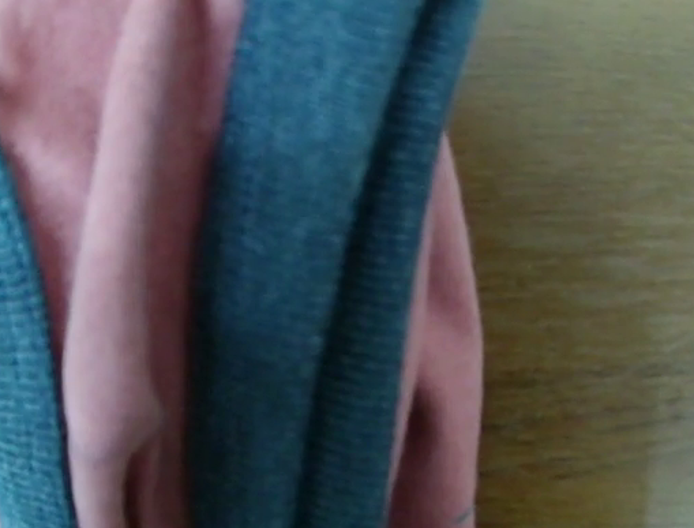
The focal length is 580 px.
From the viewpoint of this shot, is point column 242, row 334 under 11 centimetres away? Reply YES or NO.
YES
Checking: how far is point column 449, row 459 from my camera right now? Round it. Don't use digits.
Seven centimetres
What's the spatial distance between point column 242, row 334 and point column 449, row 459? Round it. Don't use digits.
Three centimetres
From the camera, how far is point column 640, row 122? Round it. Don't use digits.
Eight centimetres
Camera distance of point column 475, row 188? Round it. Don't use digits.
Eight centimetres
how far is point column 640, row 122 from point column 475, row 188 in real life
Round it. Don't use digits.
Three centimetres
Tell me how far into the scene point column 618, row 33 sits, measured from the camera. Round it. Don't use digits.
Eight centimetres
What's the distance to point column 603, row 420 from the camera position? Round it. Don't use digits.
Eight centimetres
